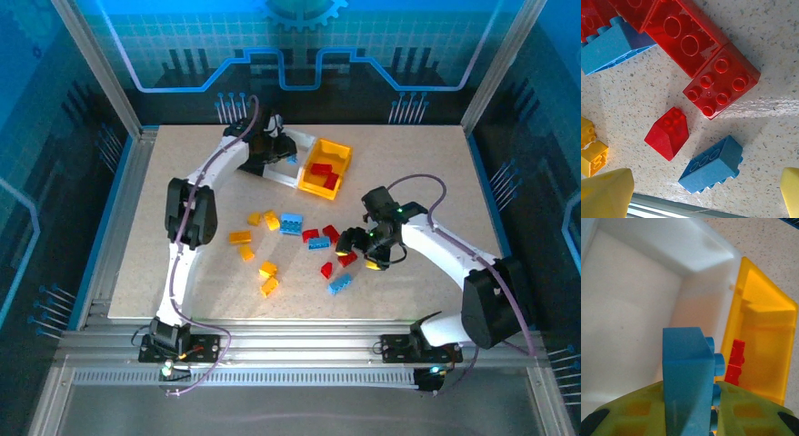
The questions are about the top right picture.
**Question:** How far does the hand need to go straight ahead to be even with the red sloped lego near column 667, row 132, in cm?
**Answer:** 5.8 cm

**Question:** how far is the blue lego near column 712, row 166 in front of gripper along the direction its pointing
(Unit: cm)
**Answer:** 4.2 cm

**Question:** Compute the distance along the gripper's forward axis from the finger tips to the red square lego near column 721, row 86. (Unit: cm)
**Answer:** 4.7 cm

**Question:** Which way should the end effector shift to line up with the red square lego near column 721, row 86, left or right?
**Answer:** right

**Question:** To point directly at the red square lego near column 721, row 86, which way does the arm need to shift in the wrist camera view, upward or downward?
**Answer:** up

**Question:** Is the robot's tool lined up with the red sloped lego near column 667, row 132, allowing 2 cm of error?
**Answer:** no

